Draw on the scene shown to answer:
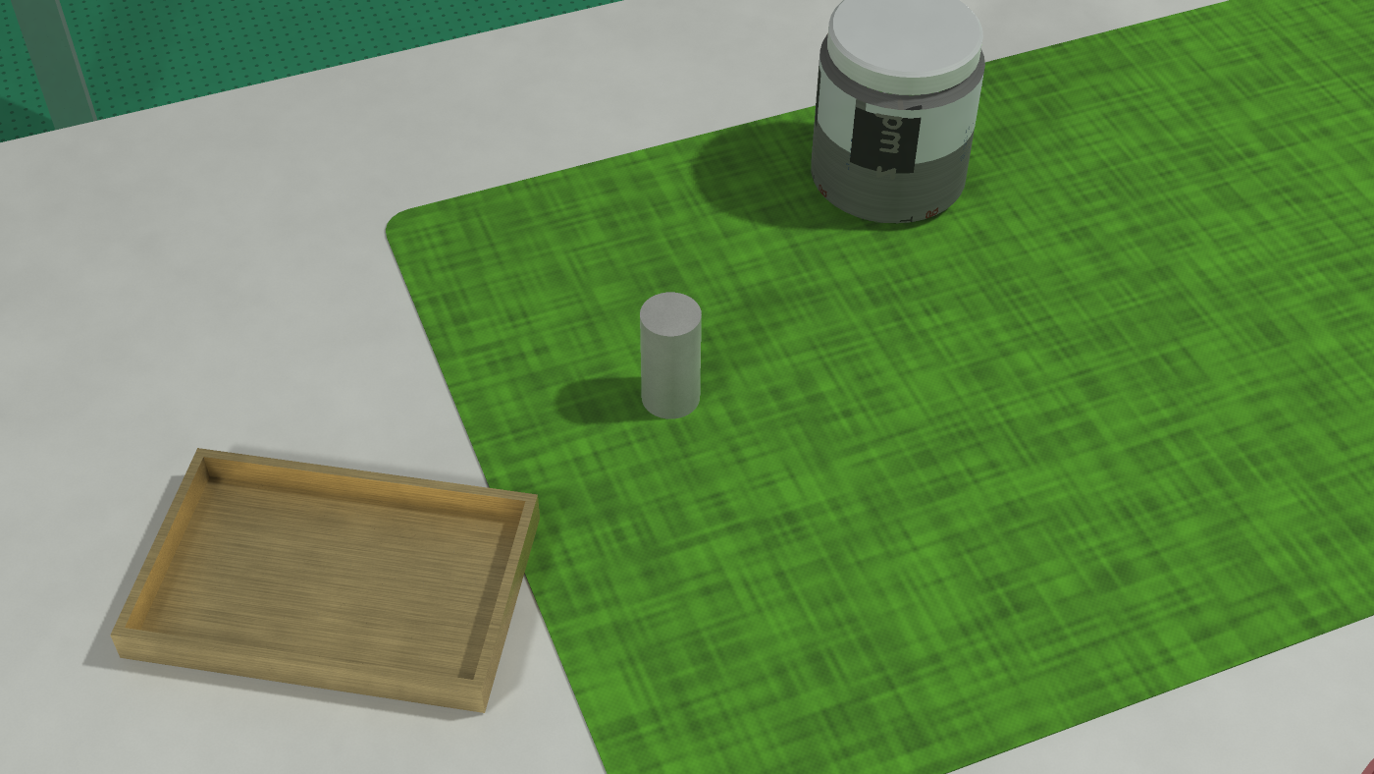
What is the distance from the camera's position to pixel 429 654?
74.5 centimetres

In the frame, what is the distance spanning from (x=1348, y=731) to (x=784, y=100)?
18.82 inches

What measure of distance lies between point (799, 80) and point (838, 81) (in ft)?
0.47

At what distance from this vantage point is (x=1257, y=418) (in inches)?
33.18

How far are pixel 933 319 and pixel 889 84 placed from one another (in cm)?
12.3

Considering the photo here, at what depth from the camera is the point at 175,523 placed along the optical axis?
0.78 m

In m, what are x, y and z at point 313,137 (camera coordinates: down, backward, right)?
(-0.144, -0.983, -0.215)

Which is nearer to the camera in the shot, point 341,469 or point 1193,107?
point 341,469

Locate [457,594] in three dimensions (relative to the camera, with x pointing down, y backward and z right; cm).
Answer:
(9.3, -76.6, -10.3)

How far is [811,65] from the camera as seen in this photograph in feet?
3.38

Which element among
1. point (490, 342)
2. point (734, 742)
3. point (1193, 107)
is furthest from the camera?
point (1193, 107)

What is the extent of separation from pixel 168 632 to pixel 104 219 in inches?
11.25

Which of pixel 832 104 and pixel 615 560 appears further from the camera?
pixel 832 104

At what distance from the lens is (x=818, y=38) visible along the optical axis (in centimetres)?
104.8

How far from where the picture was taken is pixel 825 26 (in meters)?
1.06

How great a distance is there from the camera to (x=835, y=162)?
915mm

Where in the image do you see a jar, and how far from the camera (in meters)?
[896, 107], 0.869 meters

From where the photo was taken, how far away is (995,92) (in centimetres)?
101.2
